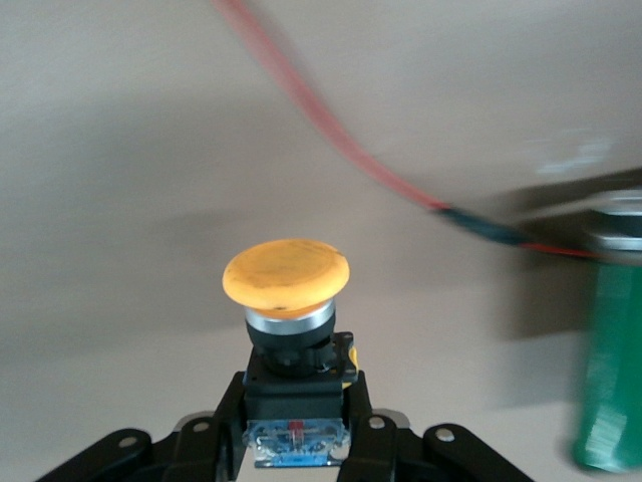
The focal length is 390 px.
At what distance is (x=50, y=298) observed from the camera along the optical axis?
0.806 feet

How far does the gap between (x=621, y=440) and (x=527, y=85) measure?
209mm

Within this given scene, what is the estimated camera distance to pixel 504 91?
0.202 m

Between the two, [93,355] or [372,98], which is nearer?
[372,98]

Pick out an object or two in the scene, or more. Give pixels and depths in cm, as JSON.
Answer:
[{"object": "yellow button", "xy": [286, 276], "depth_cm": 11.6}]

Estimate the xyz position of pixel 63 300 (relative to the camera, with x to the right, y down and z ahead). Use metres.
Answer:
(-0.167, 0.035, 0.246)

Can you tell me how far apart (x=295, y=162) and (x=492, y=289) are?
6.04 inches

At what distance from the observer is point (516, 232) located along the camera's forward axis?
23.7 cm

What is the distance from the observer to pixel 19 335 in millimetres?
257

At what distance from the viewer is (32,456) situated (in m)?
0.308

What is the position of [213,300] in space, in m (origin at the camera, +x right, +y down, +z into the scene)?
(-0.072, 0.036, 0.251)

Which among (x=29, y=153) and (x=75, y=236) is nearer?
(x=29, y=153)

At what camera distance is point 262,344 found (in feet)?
0.406

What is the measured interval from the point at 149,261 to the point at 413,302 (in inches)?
6.70

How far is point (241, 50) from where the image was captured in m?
0.189

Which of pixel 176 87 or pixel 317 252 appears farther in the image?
pixel 176 87

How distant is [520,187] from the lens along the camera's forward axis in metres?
0.225

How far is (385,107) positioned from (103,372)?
25.8 cm
